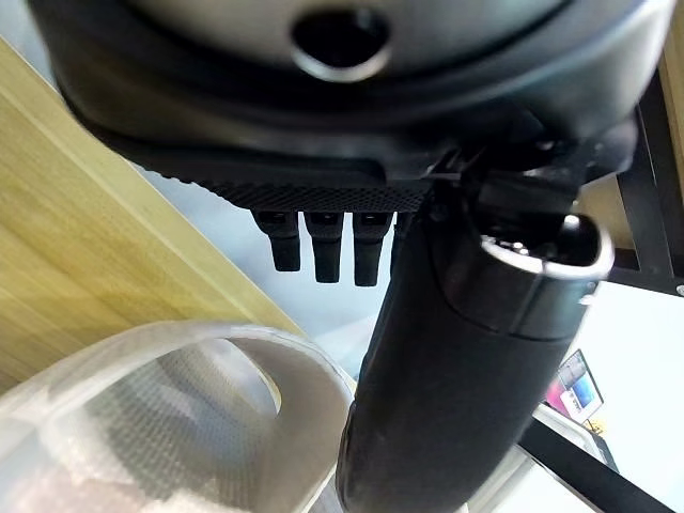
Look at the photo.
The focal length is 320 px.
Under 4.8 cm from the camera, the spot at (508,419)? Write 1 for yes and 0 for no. 0
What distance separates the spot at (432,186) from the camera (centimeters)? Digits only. 6.3
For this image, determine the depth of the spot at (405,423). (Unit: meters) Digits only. 0.076
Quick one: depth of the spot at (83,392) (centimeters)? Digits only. 12.1
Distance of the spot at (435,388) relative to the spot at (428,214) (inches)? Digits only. 1.4
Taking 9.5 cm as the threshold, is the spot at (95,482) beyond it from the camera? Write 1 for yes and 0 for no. 1
